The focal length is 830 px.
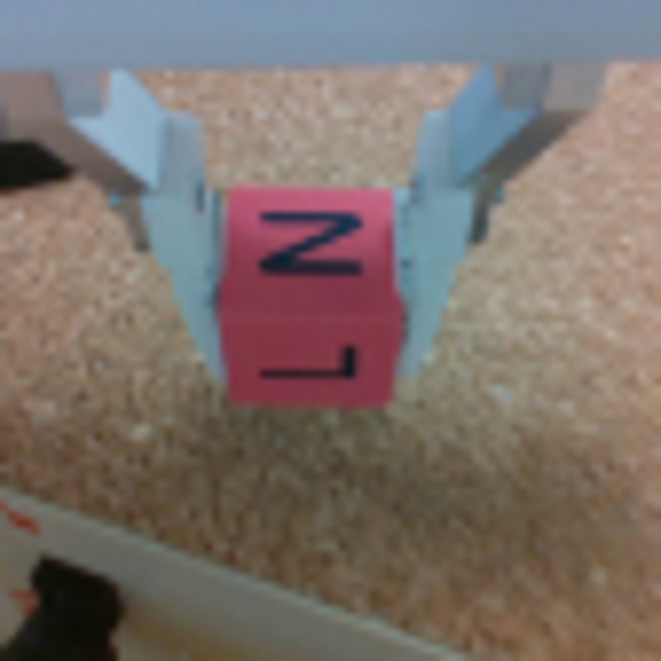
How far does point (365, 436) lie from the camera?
9.83 inches

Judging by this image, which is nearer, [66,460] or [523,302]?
[66,460]

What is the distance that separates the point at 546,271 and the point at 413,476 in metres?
0.096

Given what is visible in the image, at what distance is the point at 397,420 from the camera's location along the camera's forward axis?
25.4cm

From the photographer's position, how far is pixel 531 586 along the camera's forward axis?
9.02 inches

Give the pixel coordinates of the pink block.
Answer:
(318, 295)

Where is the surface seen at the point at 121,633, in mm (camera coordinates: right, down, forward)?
(-73, 102, 281)

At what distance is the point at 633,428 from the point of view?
260 millimetres

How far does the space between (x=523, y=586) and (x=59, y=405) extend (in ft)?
0.469

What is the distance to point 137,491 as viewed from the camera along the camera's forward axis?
233mm

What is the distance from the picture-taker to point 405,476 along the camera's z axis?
9.60 inches

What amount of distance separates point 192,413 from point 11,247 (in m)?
0.089

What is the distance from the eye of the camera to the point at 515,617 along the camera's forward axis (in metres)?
0.224

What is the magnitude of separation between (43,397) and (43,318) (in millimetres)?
29

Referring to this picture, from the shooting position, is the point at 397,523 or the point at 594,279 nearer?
the point at 397,523

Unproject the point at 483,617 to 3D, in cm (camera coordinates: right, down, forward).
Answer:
(3.9, 7.7, 22.3)

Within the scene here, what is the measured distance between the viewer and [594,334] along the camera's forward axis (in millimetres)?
279
